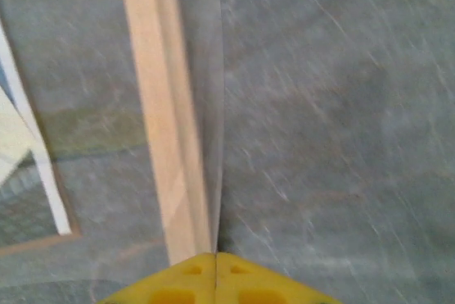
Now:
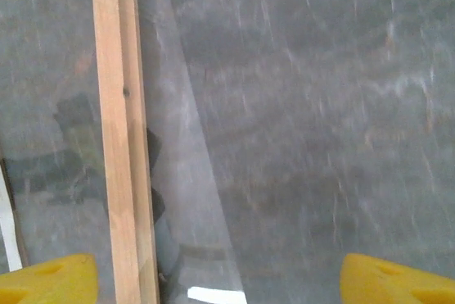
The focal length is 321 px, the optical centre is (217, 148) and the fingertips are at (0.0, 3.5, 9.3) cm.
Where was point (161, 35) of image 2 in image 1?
out of view
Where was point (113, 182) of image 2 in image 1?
[150, 100]
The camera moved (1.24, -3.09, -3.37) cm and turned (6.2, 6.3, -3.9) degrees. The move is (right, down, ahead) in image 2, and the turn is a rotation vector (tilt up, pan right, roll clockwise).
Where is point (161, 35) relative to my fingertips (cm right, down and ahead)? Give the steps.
Match in image 1: out of view, so can't triangulate
Depth by eye ≈ 20.7 cm
Right of the camera = (x - centre x) * depth / focal length = (161 - 217) * 20.7 / 321 = -3.6 cm
Down from the camera = (y - centre y) * depth / focal length = (35 - 148) * 20.7 / 321 = -7.3 cm
Offset = (right, down, depth) - fingertips = (-3.6, -7.3, 20.7) - (0.0, 3.5, 9.3) = (-3.6, -10.8, 11.4) cm
Between the fingers? no
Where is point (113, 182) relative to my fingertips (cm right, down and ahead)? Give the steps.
Match in image 1: (150, 100)
Lens distortion: small
With the camera's turn undone = (150, 100) rotated by (-6.2, -6.3, 3.9) degrees = (115, 128)
Parallax in y = 128 - 182 = -54 px
Pixels from centre = 128 - 148 = -20 px
Depth = (focal length * move down - pixels from centre * move ahead) / parallax = (321 * (-3.09) - (-20) * (-3.37)) / (-54) = (-991.89 - 67.4) / (-54) = -1059.29 / (-54) = 19.6 cm
Right of the camera = (x - centre x) * depth / focal length = (113 - 217) * 19.6 / 321 = -6.4 cm
Down from the camera = (y - centre y) * depth / focal length = (182 - 148) * 19.6 / 321 = 2.1 cm
Offset = (right, down, depth) - fingertips = (-6.4, 2.1, 19.6) - (0.0, 3.5, 9.3) = (-6.4, -1.4, 10.3) cm
Between the fingers? no
